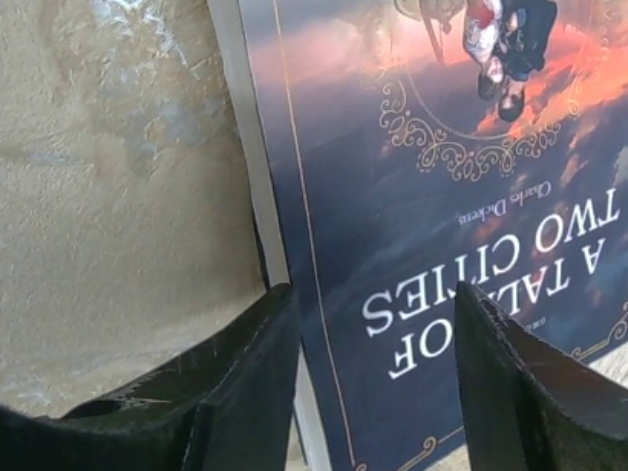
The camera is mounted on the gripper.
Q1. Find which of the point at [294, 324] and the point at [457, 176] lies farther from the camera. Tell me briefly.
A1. The point at [457, 176], I'd say.

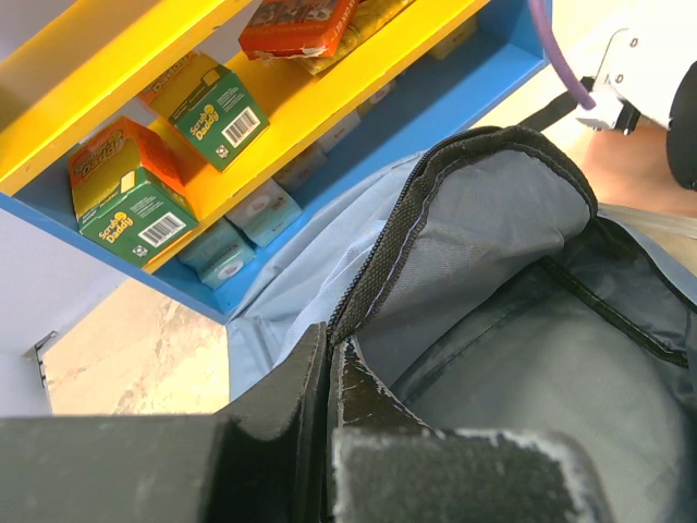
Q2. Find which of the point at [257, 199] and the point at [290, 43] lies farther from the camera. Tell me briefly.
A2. The point at [257, 199], I'd say.

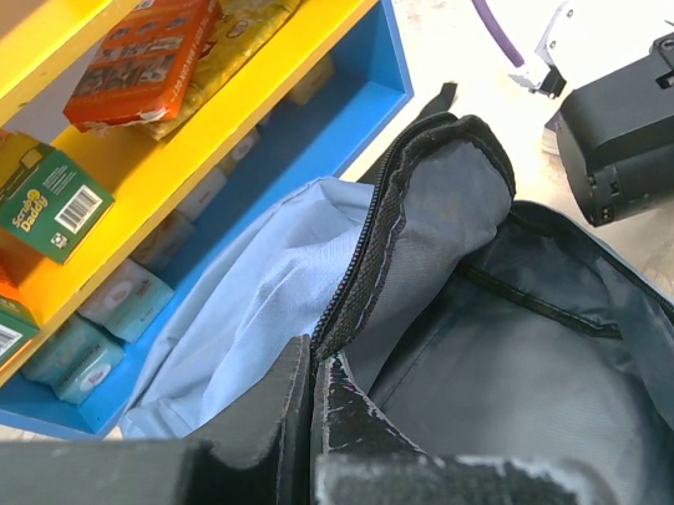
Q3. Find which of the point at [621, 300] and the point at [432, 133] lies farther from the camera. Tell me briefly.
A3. The point at [621, 300], I'd say.

